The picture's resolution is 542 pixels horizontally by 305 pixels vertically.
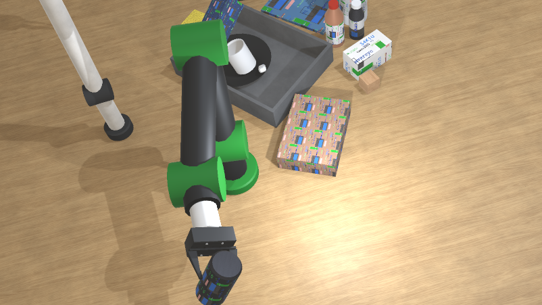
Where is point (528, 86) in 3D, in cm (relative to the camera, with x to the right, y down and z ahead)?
(74.2, -18.9, 172.7)

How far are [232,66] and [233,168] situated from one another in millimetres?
405

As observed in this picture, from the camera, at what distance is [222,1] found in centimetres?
182.6

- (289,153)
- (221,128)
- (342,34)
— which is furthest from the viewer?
(342,34)

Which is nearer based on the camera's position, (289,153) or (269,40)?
(289,153)

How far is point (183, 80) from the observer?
135.8 cm

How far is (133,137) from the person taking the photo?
1.81 meters

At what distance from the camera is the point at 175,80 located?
1.91m

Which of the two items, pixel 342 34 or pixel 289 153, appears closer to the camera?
pixel 289 153

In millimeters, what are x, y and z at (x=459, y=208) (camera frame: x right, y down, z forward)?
(486, 145, 1548)

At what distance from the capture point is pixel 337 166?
1.65 m

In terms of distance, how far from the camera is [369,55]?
69.65 inches

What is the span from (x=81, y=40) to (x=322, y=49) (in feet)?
2.32

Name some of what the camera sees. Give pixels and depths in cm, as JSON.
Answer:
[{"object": "bottle", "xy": [356, 20], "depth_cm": 183.8}, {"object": "cube", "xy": [369, 82], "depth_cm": 175.5}, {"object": "mug", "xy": [240, 57], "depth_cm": 181.5}]

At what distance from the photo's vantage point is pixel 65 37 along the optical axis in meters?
1.51

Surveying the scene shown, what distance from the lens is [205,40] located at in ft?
4.36

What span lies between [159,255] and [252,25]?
836 mm

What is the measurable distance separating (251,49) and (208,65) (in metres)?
0.61
